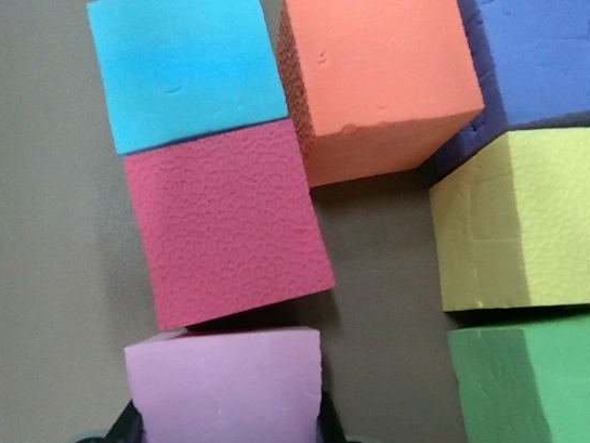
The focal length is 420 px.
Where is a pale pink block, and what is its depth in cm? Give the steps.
Position in the image: (226, 403)
Edges: (144, 429), (315, 423)
Span in pixels = sqrt((315 - 144)^2 + (429 - 423)^2) = 171 px
Actual span: about 5.4 cm
Depth = focal length * actual span / span in pixels = 420 * 5.4 / 171 = 13.3 cm
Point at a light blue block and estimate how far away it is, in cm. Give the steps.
Position in the image: (189, 73)
Edges: (103, 79), (269, 41)
Span in pixels = sqrt((269 - 103)^2 + (79 - 41)^2) = 170 px
Actual span: about 5.9 cm
Depth = focal length * actual span / span in pixels = 420 * 5.9 / 170 = 14.6 cm
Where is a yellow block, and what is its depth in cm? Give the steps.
Position in the image: (518, 216)
Edges: (514, 132), (523, 306)
Span in pixels = sqrt((523 - 514)^2 + (306 - 132)^2) = 174 px
Actual span: about 5.9 cm
Depth = focal length * actual span / span in pixels = 420 * 5.9 / 174 = 14.2 cm
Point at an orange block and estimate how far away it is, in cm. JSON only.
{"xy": [380, 81], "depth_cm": 14.7}
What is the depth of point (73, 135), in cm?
20.4
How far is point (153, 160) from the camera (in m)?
0.14
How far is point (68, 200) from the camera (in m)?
0.20
